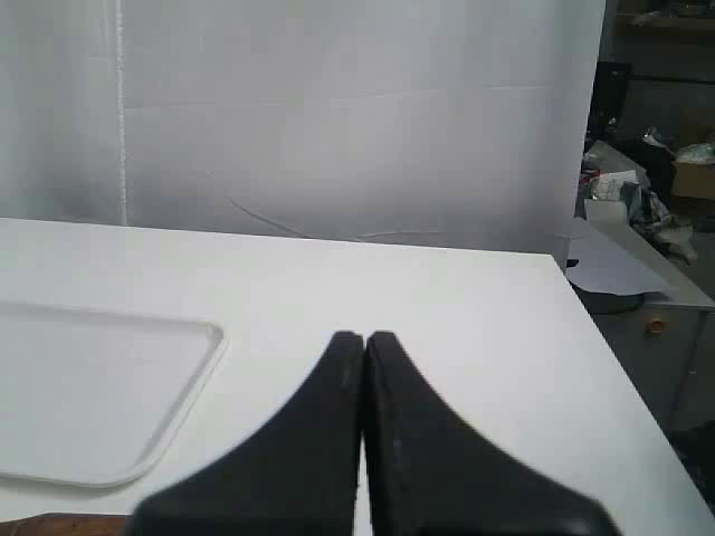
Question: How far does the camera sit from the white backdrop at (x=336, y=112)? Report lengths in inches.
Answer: Looks like 30.4 inches.

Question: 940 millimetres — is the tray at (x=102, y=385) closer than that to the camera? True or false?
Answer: True

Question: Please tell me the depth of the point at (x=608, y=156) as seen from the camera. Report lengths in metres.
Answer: Its depth is about 3.131 metres.

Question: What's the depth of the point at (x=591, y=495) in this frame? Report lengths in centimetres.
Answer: That's 36.9 centimetres.

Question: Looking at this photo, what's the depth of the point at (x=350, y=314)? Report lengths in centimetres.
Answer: That's 56.2 centimetres.

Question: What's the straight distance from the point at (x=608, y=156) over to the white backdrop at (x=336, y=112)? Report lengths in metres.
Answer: approx 2.785 metres

